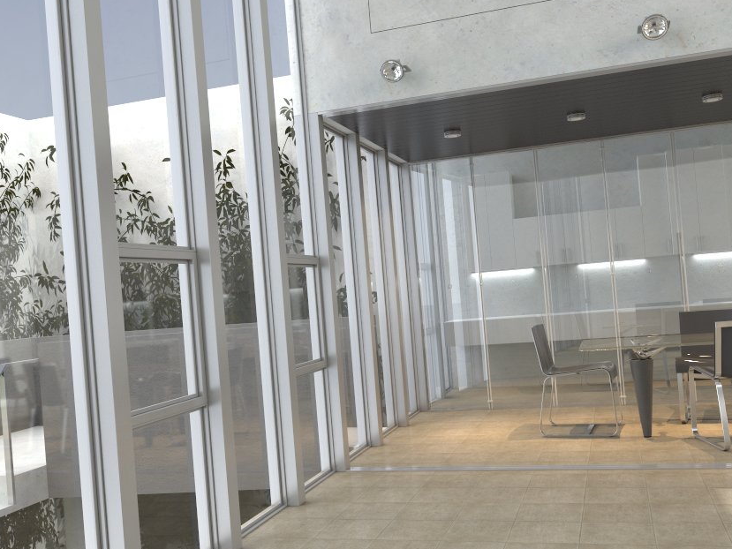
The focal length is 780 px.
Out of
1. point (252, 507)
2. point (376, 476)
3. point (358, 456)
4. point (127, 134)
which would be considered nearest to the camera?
point (127, 134)

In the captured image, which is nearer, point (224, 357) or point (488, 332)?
point (224, 357)

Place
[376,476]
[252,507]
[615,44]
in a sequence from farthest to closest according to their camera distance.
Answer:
[376,476]
[615,44]
[252,507]

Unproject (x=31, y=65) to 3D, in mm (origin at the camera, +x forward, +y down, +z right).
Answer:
(3102, -824, -1322)

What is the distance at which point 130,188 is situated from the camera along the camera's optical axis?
3675 mm

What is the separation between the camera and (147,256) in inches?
146

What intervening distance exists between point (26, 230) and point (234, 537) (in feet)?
6.58

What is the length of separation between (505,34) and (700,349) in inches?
138

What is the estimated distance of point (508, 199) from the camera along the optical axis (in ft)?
26.9

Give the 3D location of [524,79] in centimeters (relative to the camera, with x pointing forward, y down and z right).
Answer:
(544, -134, 109)

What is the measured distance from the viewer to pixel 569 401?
8028 mm

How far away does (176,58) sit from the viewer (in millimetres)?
4168

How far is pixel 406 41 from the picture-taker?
5689 millimetres

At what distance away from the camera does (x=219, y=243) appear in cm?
447

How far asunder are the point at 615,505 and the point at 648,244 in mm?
3975

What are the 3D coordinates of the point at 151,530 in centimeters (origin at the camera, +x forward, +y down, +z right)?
(360, 118, -99)

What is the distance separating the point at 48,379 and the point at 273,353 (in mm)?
2066

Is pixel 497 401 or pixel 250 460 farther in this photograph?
pixel 497 401

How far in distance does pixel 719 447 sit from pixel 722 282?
2468 mm

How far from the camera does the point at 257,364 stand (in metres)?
4.81

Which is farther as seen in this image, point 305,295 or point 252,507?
point 305,295

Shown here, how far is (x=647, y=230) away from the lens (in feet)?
25.6

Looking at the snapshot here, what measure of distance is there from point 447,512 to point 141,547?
182 centimetres
